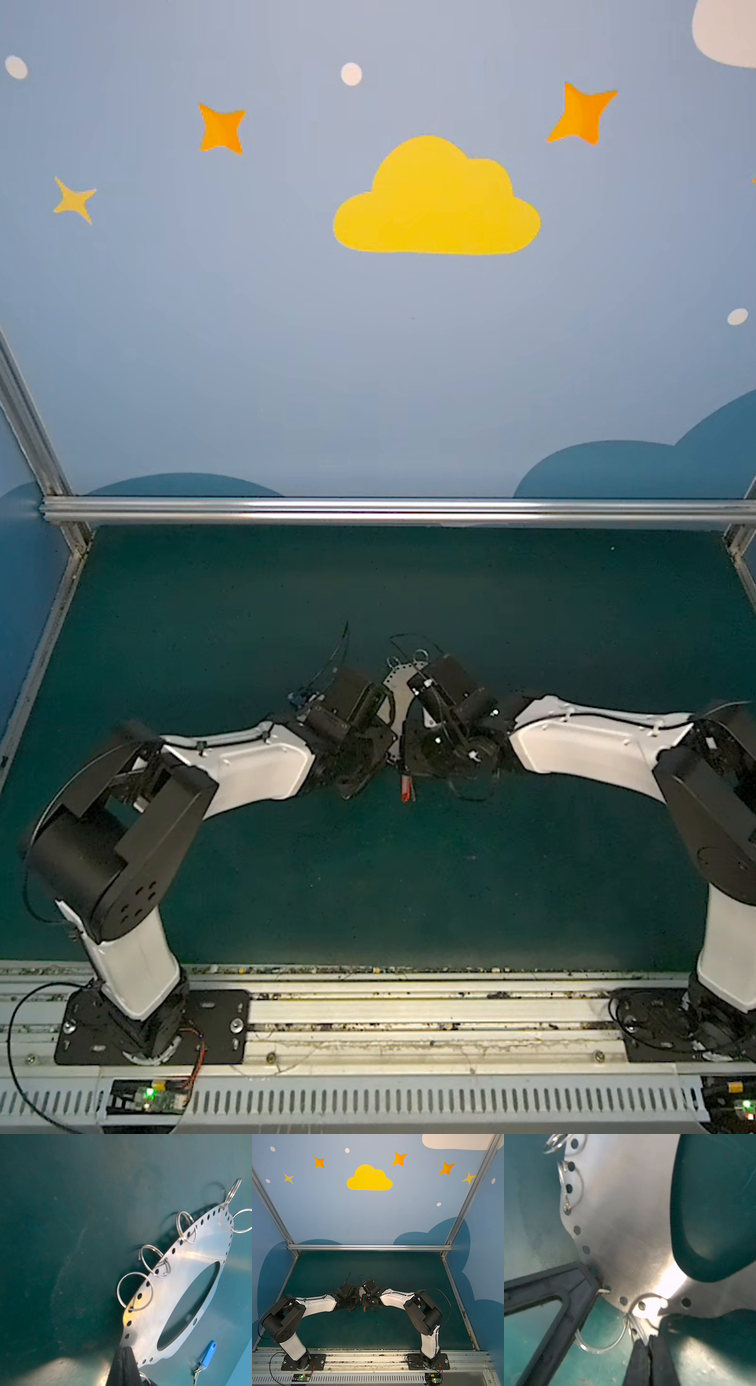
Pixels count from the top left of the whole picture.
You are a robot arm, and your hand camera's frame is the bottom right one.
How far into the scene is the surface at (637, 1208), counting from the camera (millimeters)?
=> 102 millimeters
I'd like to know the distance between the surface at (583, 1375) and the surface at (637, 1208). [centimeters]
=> 9.7 centimeters
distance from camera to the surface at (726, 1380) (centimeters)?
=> 10.9 centimeters
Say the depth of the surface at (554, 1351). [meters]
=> 0.088 meters
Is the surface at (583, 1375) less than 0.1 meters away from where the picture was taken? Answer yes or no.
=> no
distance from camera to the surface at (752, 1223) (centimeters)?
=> 8.5 centimeters
